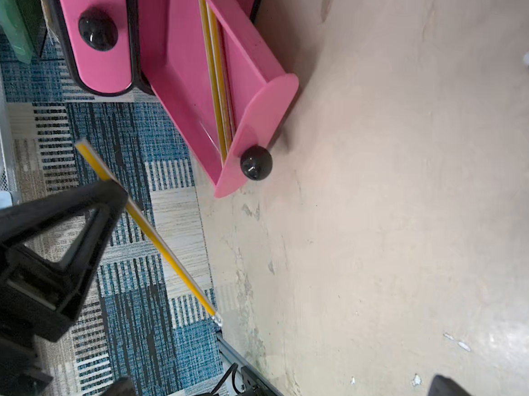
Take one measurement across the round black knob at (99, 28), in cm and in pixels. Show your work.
Physical span ≈ 3.0 cm
Edges: (86, 42), (110, 18)
Apparent span = √((110 − 86)² + (42 − 18)²) = 34 px
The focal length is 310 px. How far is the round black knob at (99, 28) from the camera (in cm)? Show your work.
Distance from the camera = focal length × physical span ÷ apparent span = 310 × 3.0 ÷ 34 = 27.4 cm
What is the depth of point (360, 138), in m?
0.223
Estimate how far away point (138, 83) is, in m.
0.361
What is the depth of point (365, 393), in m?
0.268
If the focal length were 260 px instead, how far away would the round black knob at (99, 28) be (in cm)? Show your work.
Distance from the camera = focal length × physical span ÷ apparent span = 260 × 3.0 ÷ 34 = 22.9 cm
